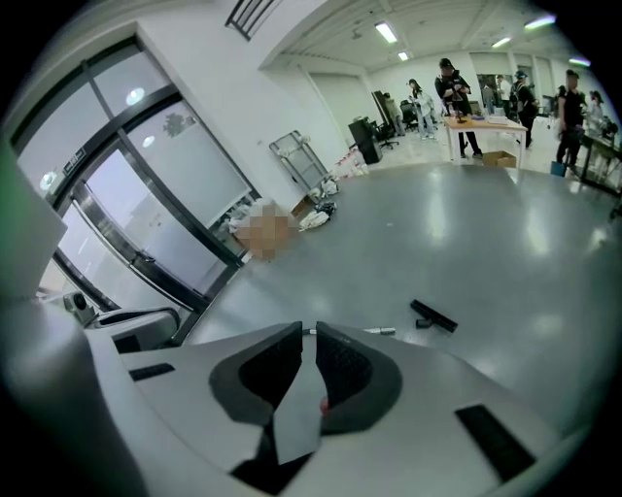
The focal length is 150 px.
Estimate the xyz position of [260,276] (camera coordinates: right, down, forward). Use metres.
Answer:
(-0.556, 0.283, 1.595)

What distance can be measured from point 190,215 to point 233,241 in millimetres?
681

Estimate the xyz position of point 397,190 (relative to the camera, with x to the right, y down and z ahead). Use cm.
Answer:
(98.3, -67.9, 144.8)

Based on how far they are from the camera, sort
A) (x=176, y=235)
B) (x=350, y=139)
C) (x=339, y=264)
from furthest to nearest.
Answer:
1. (x=350, y=139)
2. (x=176, y=235)
3. (x=339, y=264)

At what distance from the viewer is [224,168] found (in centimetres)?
165.9

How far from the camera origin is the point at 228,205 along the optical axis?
181.8cm

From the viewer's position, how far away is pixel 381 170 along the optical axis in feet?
6.651

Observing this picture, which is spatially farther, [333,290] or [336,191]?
[336,191]

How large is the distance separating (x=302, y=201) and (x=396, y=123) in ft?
14.880

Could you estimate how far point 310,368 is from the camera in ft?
2.313

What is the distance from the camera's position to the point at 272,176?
184.7cm

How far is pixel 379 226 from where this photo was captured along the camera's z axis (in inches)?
47.88

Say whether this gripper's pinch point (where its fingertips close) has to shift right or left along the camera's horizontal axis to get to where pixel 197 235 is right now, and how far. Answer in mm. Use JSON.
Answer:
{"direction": "left", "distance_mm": 1383}

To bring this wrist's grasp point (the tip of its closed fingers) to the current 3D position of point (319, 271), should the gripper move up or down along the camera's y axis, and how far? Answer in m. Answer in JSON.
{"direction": "down", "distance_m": 0.116}

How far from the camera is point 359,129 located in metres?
2.538

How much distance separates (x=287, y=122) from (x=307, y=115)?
54.8 cm

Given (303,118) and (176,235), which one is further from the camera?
(303,118)

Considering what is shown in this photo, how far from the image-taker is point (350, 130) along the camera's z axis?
2.664m

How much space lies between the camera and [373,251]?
106.6 centimetres

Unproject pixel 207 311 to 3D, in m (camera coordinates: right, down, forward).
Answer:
(-1.378, 0.806, 1.658)

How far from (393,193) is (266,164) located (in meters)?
1.617

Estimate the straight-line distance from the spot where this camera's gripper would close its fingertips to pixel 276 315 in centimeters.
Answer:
112.3

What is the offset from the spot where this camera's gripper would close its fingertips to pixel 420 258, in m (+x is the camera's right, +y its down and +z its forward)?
(0.717, -0.003, 0.718)

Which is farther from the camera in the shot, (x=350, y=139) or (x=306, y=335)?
(x=350, y=139)

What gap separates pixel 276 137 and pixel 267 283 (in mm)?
1967

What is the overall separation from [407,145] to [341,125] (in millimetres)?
1764

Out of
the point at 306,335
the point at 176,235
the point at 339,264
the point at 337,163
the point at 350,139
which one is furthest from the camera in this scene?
the point at 350,139
